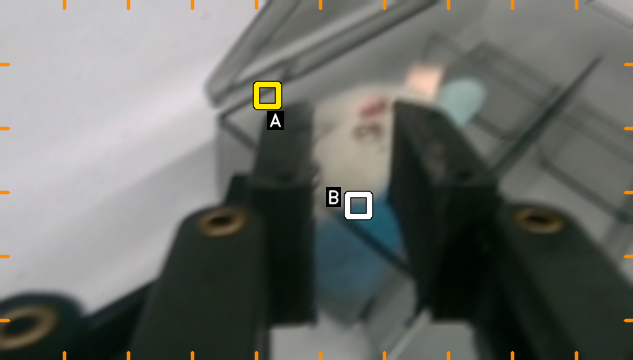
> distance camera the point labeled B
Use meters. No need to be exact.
0.14 meters
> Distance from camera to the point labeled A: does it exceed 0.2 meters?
No
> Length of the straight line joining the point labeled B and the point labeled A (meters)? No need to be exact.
0.04 meters
